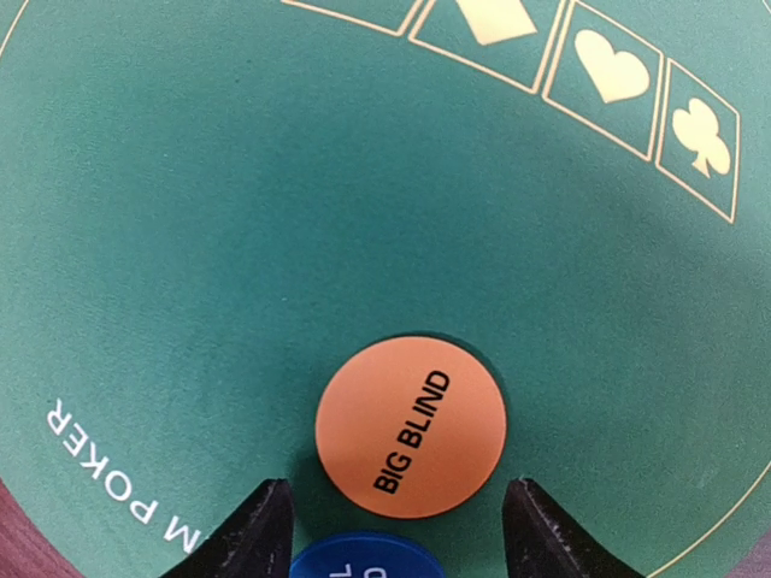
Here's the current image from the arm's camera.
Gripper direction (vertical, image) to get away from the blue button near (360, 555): up.
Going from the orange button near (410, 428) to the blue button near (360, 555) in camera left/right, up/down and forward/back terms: 0.5 inches left, 1.4 inches down and 0.3 inches back.
